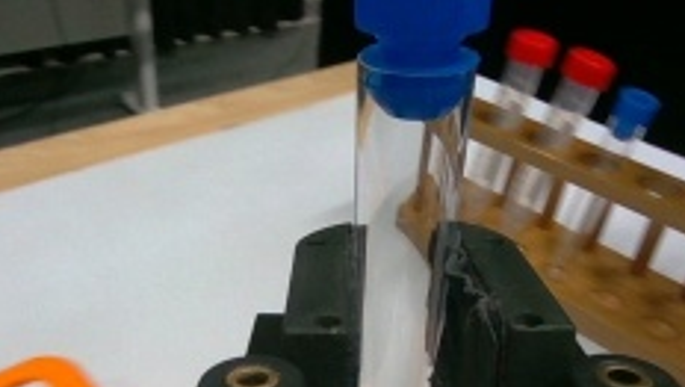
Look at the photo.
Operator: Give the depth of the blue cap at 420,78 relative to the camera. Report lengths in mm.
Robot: Looks like 66 millimeters.
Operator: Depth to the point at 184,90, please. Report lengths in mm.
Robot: 2149 millimeters from the camera.
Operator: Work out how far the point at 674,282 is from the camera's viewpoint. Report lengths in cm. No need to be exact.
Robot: Looks like 36 centimeters.
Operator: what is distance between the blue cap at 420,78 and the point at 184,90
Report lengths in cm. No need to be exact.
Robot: About 217 centimeters.
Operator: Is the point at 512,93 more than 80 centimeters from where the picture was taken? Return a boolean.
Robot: false
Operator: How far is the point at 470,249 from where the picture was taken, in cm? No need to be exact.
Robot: Around 9 centimeters.
